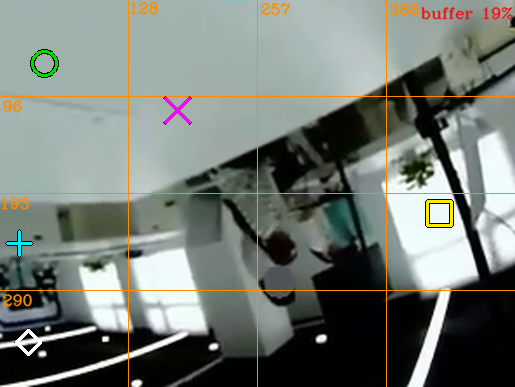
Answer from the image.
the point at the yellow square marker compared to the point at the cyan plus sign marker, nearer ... point at the cyan plus sign marker
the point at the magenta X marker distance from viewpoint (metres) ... 0.52
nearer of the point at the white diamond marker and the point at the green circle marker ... point at the green circle marker
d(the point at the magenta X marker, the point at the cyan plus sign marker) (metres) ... 2.28
